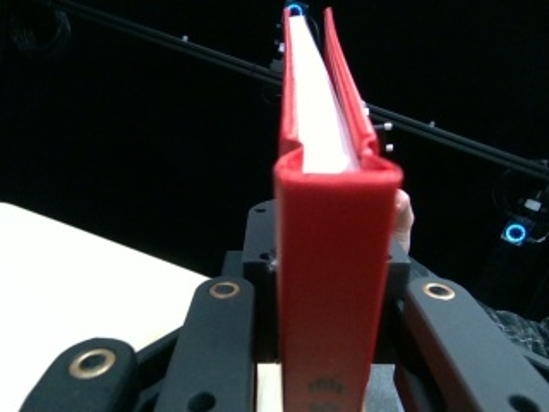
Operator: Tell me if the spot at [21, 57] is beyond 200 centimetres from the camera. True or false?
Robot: false
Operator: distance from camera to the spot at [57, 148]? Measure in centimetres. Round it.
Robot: Estimated at 142 centimetres.
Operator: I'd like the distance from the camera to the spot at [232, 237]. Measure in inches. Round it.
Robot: Close to 55 inches.
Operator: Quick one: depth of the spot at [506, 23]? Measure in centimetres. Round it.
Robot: About 111 centimetres.
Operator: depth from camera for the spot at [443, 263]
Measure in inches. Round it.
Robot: The depth is 51 inches.
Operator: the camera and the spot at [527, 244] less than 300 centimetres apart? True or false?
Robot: true
